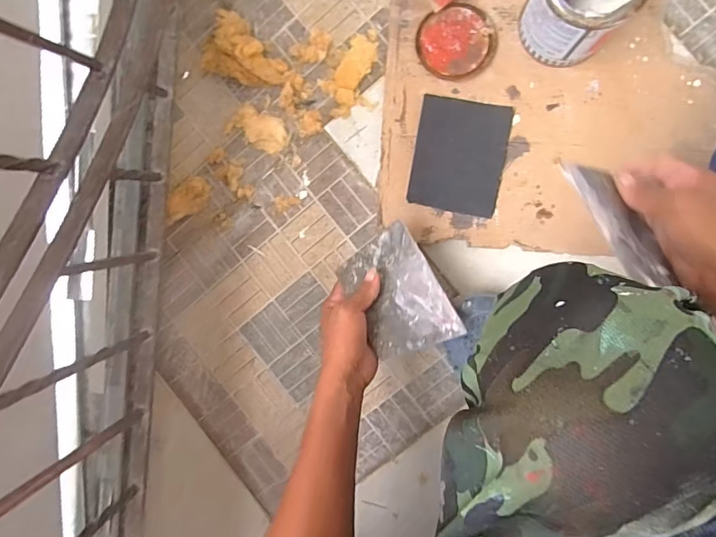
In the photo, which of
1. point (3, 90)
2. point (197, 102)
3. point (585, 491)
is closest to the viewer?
point (585, 491)

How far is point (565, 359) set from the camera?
0.589 ft

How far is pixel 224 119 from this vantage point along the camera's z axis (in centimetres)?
62.9

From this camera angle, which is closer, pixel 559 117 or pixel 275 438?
pixel 559 117

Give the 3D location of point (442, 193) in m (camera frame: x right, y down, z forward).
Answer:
(0.107, -0.097, 0.572)

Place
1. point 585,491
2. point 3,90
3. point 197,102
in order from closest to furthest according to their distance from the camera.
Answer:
1. point 585,491
2. point 3,90
3. point 197,102

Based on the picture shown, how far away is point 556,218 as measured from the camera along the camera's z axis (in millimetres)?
554

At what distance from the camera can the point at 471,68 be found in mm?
547

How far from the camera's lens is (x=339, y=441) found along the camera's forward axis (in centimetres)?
45.7

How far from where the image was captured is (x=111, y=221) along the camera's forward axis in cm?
65.0

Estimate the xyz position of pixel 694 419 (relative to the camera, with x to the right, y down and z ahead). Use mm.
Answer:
(116, 51, 158)

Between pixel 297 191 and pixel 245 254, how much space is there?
4.47 inches

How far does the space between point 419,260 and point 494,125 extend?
0.644ft

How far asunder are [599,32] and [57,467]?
0.704 m

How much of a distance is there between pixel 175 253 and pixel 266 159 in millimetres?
188

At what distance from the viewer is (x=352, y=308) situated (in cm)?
48.8

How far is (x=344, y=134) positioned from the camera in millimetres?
596

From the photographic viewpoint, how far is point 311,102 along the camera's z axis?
1.960ft

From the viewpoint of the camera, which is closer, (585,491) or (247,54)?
(585,491)

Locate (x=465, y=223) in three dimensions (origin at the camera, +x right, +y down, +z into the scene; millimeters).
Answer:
(139, -58, 579)

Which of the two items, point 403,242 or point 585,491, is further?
point 403,242

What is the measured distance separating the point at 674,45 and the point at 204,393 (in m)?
0.756

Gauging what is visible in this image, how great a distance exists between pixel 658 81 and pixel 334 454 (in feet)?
1.814
